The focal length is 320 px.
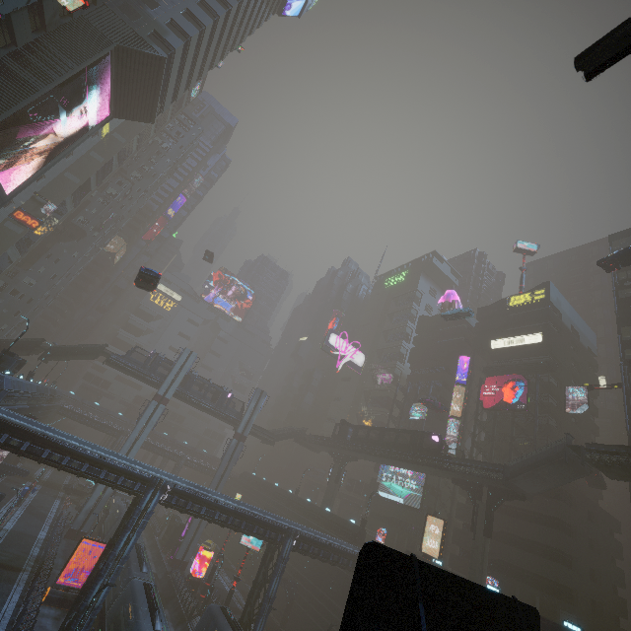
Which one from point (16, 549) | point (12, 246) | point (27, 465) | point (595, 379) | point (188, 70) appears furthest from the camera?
point (27, 465)

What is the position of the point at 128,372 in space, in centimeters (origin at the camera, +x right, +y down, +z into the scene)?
(-2798, 849, 4725)

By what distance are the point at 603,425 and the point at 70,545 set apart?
329 feet

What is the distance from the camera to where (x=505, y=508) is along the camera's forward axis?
3959 centimetres

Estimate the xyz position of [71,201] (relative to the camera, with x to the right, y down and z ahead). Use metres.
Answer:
(-42.01, -19.60, 54.31)

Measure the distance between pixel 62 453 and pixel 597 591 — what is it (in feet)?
181

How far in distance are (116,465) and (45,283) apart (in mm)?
55189

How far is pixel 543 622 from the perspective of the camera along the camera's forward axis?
23.8 meters

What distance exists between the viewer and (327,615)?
3681cm

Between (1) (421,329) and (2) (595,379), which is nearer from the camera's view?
(2) (595,379)

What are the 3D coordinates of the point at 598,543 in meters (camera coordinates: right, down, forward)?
(33.89, 27.29, 37.72)

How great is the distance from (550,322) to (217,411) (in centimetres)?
5472

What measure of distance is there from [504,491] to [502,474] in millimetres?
3302

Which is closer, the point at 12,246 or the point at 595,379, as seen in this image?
the point at 12,246

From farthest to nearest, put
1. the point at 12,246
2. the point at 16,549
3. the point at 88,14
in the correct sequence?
the point at 12,246 > the point at 16,549 > the point at 88,14

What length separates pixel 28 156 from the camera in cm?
3089

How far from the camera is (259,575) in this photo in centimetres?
3039

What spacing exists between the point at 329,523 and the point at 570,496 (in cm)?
3031

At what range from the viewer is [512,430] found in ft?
136

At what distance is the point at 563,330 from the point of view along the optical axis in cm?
4941

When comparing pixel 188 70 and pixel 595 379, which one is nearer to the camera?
pixel 188 70

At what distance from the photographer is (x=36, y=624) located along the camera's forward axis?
2362 cm

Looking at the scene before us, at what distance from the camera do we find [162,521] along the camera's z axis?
63.8 metres
